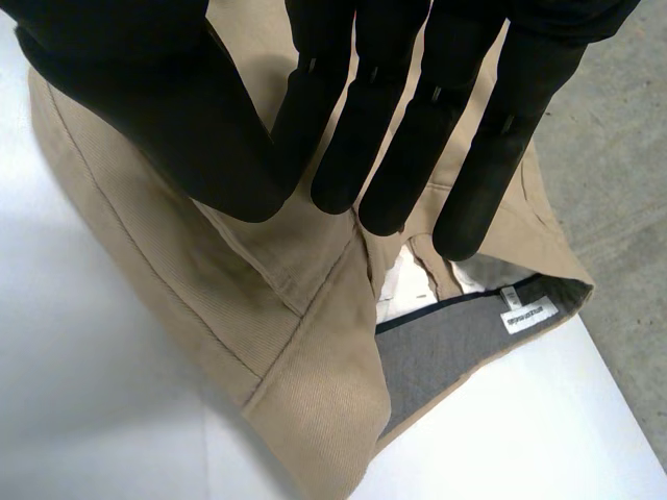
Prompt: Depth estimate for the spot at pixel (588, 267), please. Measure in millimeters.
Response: That's 543 millimeters.

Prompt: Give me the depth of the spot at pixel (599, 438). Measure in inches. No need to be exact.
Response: Looks like 16 inches.

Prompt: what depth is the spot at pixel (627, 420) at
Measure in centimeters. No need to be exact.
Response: It's 46 centimeters away.

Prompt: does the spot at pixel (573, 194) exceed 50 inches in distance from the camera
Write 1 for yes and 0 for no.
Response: 0

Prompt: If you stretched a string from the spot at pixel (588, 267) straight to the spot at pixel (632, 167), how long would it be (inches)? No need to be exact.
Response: Around 6 inches, point to point.

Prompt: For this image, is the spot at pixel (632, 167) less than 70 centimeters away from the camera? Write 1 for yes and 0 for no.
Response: 1

